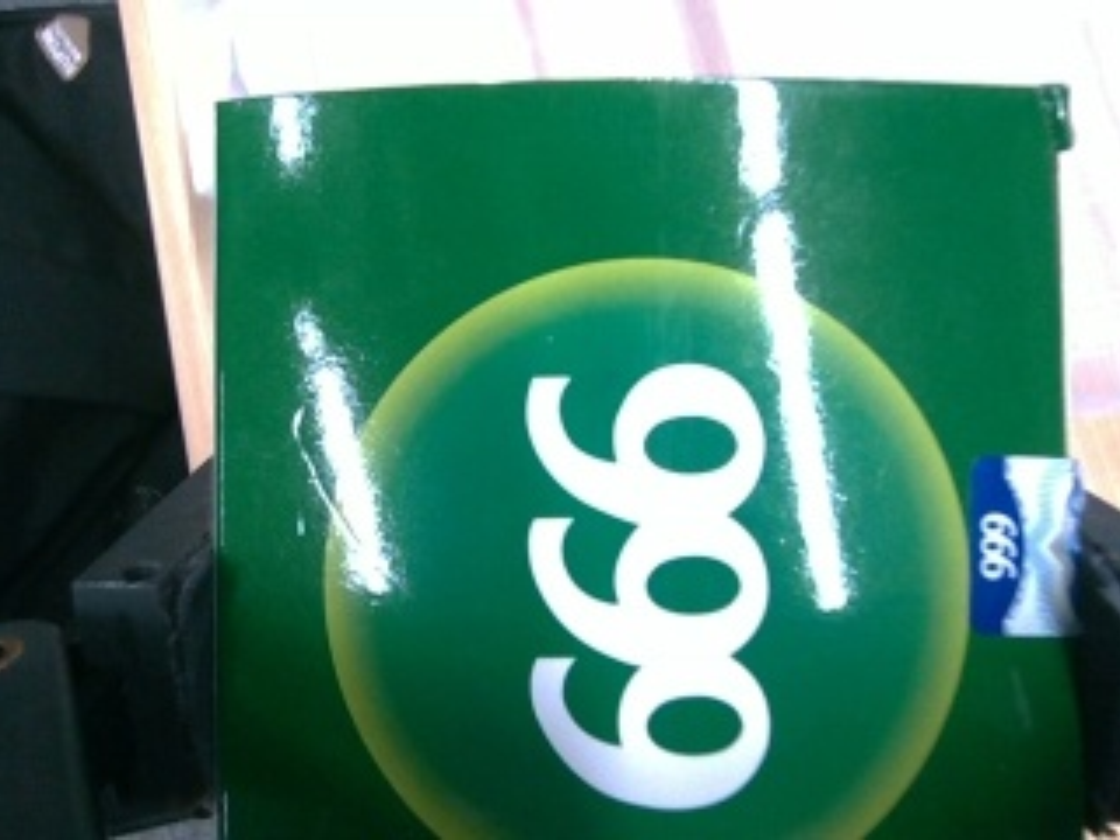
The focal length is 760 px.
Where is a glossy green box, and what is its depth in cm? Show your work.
Location: (638, 320)
Endpoints: (217, 461), (977, 457)
Span in pixels = √((977 − 217)² + (461 − 457)²) = 760 px
Actual span ≈ 6.9 cm
Distance from the camera = focal length × actual span ÷ span in pixels = 760 × 6.9 ÷ 760 = 6.9 cm
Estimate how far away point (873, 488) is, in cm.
6.8
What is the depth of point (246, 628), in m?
0.069
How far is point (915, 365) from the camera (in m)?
0.068
